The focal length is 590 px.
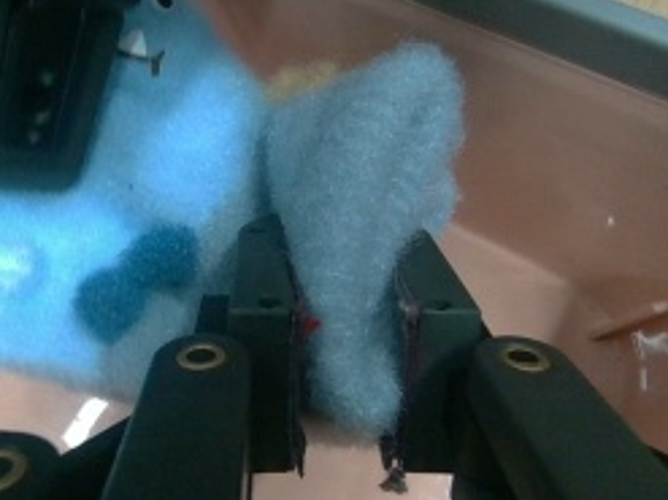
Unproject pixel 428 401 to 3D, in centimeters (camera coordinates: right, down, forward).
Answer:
(1.2, 2.0, 8.0)

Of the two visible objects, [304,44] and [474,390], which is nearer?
[474,390]

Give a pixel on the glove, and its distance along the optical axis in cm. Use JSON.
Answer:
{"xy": [36, 247], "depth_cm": 9.8}

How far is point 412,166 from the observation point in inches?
3.53

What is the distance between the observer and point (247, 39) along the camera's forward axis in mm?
149

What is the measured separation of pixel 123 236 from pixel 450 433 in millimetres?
63

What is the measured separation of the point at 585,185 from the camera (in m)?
0.132

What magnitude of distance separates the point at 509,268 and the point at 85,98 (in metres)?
0.126

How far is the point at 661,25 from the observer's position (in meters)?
0.094

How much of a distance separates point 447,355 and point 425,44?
0.067m

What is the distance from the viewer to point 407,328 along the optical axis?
0.079 m

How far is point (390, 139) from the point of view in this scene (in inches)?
3.47

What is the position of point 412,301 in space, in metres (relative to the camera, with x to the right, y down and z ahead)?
(0.010, 0.007, 0.079)

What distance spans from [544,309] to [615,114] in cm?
7.0

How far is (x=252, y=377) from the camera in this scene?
3.00 inches

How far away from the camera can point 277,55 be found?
14.9cm

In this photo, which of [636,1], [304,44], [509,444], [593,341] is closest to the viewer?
[509,444]

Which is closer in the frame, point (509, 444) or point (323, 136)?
point (509, 444)
